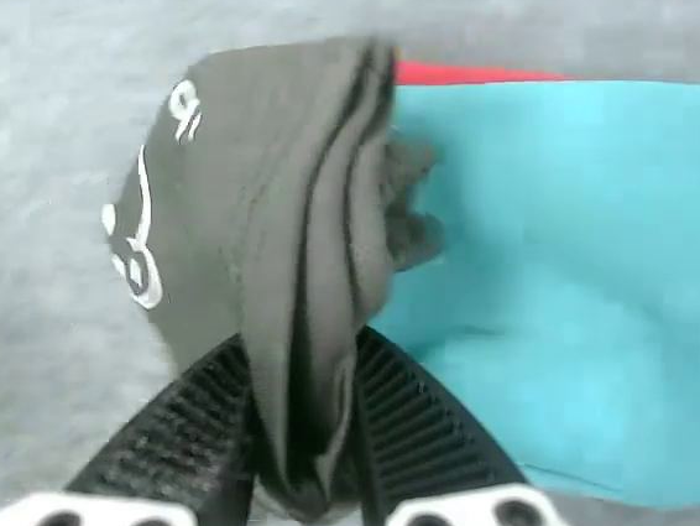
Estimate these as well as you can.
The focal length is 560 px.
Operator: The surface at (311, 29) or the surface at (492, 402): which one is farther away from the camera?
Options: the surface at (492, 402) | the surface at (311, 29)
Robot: the surface at (311, 29)
